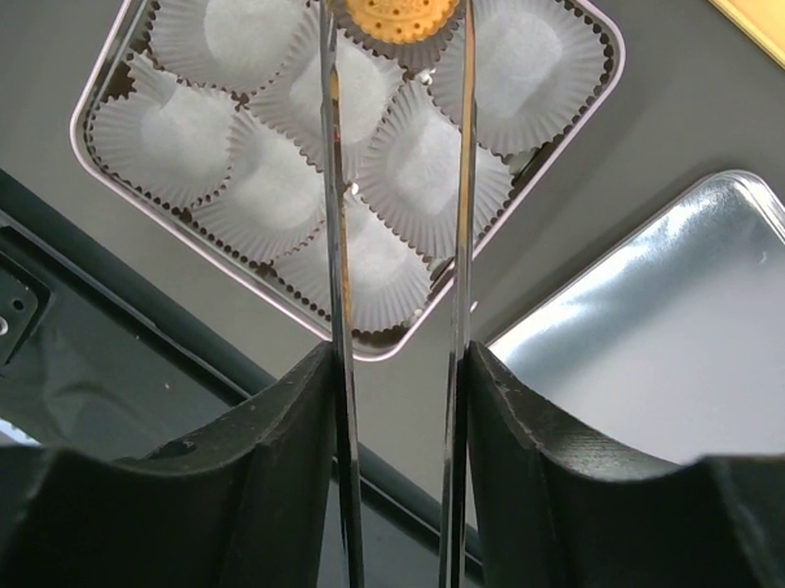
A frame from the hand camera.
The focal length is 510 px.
Do I correct left or right to get aligned with the yellow tray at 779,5? Tell me briefly. -> Right, judging by the image.
Depth reading at the orange cookie at 398,4 in centimetres? Answer in a sentence. -> It's 22.7 cm away.
Approach-axis distance from fingertips to the yellow tray, please. In centimetres, please. Tell me briefly. -> 16.5 cm or so.
